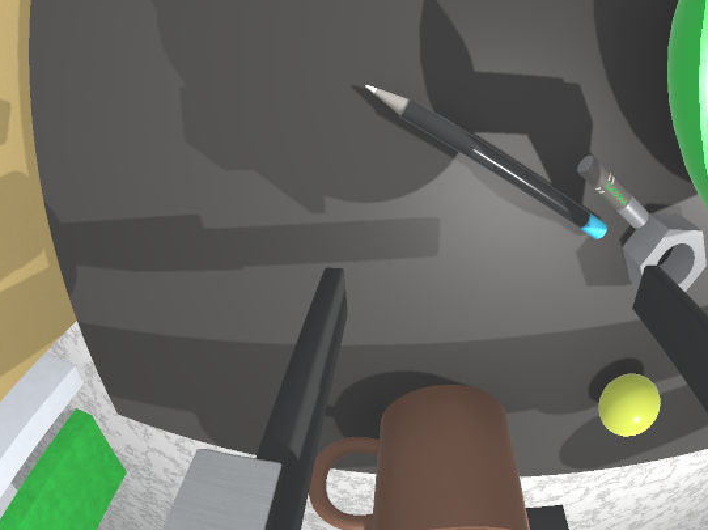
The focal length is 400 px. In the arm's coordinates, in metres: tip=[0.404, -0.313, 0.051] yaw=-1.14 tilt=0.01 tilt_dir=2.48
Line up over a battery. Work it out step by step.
Battery: pixel (613, 191)
Spot straight below the gripper: (479, 225)
Error right in the image ≈ 0.058 m
Error up in the image ≈ 0.021 m
Image right, in the arm's axes = (cos(yaw), sin(yaw)) = (cos(-1.14), sin(-1.14)) = (0.418, -0.909)
Image up, in the arm's axes = (-sin(yaw), cos(yaw)) = (0.909, 0.418)
Move = error right × image right + error up × image up = 0.058 × (0.418, -0.909) + 0.021 × (0.909, 0.418) = (0.043, -0.044) m
New position = tip + move = (0.404, -0.313) + (0.043, -0.044) = (0.447, -0.357) m
Distance to move = √(0.043² + (-0.044)²) = 0.062 m
Lined up to begin with (within 0.02 m)? 0.062 ≥ 0.02, so no
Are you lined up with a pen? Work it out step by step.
Pen: pixel (492, 161)
Spot straight below the gripper: (479, 225)
Error right in the image ≈ 0.002 m
Error up in the image ≈ 0.032 m
Image right, in the arm's axes = (cos(yaw), sin(yaw)) = (cos(-1.14), sin(-1.14)) = (0.418, -0.909)
Image up, in the arm's axes = (-sin(yaw), cos(yaw)) = (0.909, 0.418)
Move = error right × image right + error up × image up = 0.002 × (0.418, -0.909) + 0.032 × (0.909, 0.418) = (0.030, 0.012) m
New position = tip + move = (0.404, -0.313) + (0.030, 0.012) = (0.434, -0.301) m
Distance to move = √(0.030² + 0.012²) = 0.032 m
Lined up (within 0.02 m)? 0.032 ≥ 0.02, so no
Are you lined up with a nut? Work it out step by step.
Nut: pixel (660, 240)
Spot straight below the gripper: (479, 225)
Error right in the image ≈ 0.085 m
Error up in the image ≈ 0.002 m
Image right, in the arm's axes = (cos(yaw), sin(yaw)) = (cos(-1.14), sin(-1.14)) = (0.418, -0.909)
Image up, in the arm's axes = (-sin(yaw), cos(yaw)) = (0.909, 0.418)
Move = error right × image right + error up × image up = 0.085 × (0.418, -0.909) + 0.002 × (0.909, 0.418) = (0.037, -0.076) m
New position = tip + move = (0.404, -0.313) + (0.037, -0.076) = (0.441, -0.389) m
Distance to move = √(0.037² + (-0.076)²) = 0.085 m
Lined up (within 0.02 m)? 0.085 ≥ 0.02, so no
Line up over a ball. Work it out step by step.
Ball: pixel (628, 405)
Spot straight below the gripper: (479, 225)
Error right in the image ≈ 0.095 m
Error up in the image ≈ -0.098 m
Image right, in the arm's axes = (cos(yaw), sin(yaw)) = (cos(-1.14), sin(-1.14)) = (0.418, -0.909)
Image up, in the arm's axes = (-sin(yaw), cos(yaw)) = (0.909, 0.418)
Move = error right × image right + error up × image up = 0.095 × (0.418, -0.909) + (-0.098) × (0.909, 0.418) = (-0.049, -0.127) m
New position = tip + move = (0.404, -0.313) + (-0.049, -0.127) = (0.355, -0.440) m
Distance to move = √((-0.049)² + (-0.127)²) = 0.136 m
Lined up to begin with (within 0.02 m)? 0.136 ≥ 0.02, so no
